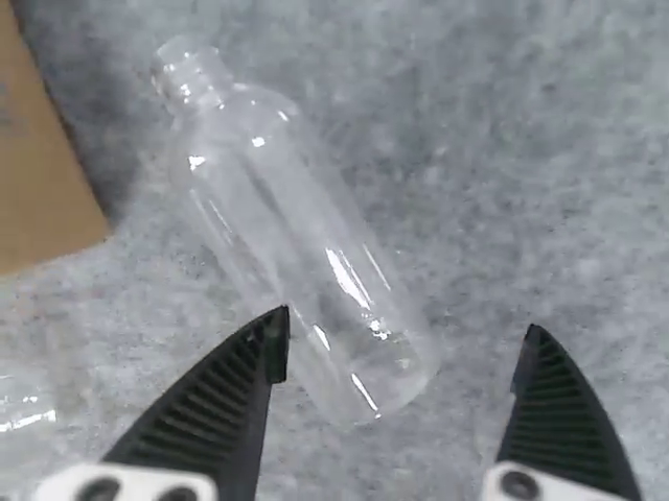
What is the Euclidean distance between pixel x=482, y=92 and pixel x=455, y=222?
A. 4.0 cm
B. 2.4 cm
A. 4.0 cm

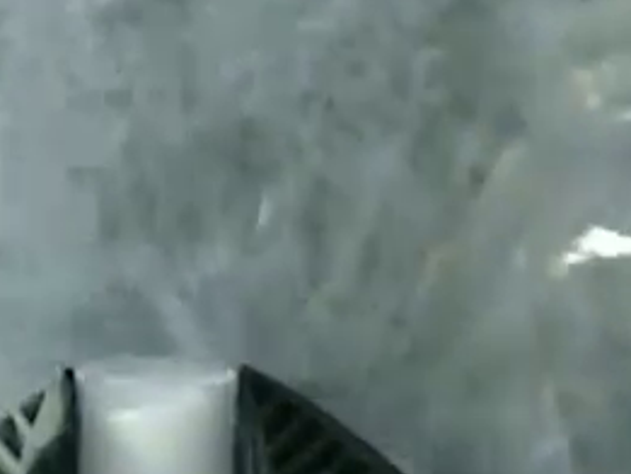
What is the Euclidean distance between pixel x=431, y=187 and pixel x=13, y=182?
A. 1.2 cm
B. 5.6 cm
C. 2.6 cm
B. 5.6 cm

